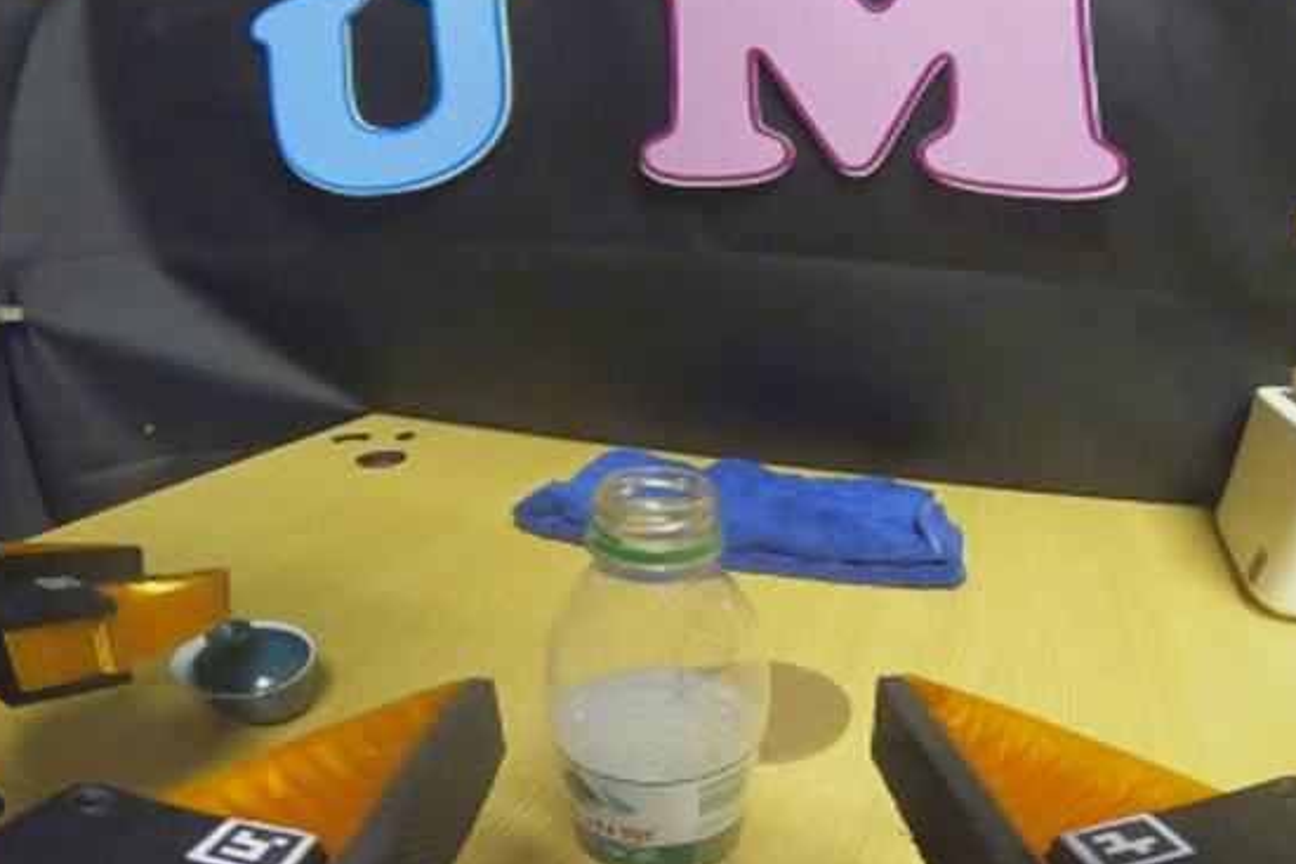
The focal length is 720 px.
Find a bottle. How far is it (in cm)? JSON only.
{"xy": [656, 665], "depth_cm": 18.9}
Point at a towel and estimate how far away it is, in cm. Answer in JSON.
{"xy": [814, 528], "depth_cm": 56.3}
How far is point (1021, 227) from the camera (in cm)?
49.8
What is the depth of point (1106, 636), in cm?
41.2
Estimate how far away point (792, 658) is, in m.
0.416
